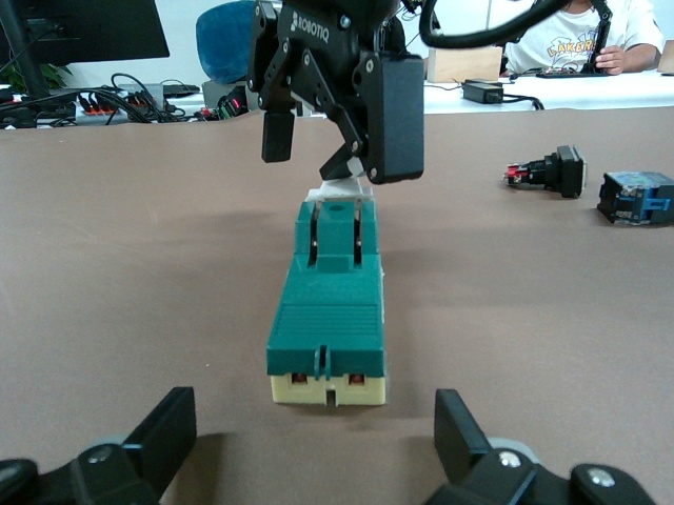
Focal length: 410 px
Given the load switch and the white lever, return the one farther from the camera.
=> the white lever
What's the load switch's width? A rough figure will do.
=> approx. 0.04 metres
